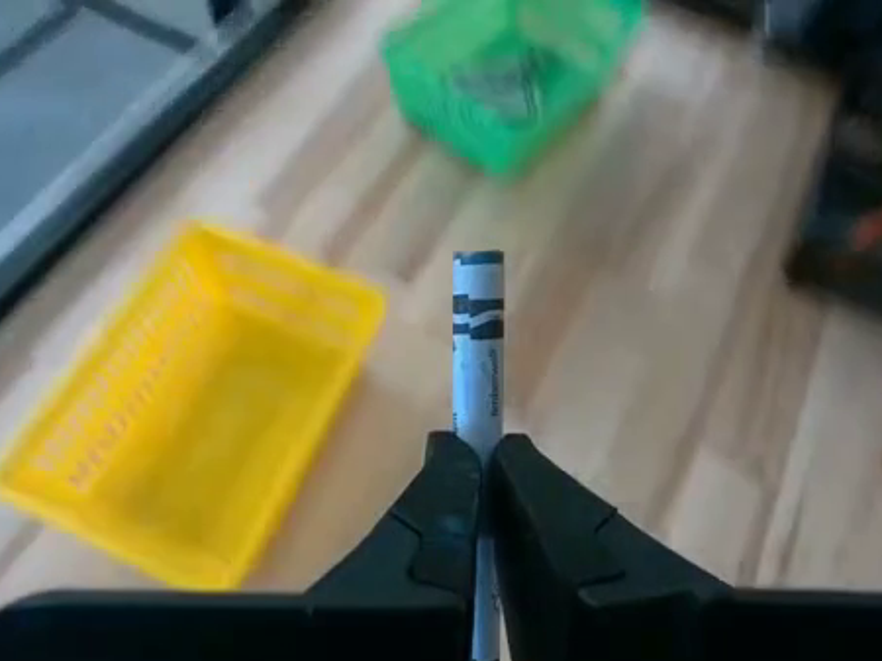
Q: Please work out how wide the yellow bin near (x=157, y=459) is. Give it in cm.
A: I'd estimate 11.3 cm.
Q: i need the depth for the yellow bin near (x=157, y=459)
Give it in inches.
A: It's roughly 12.4 in from the lens.
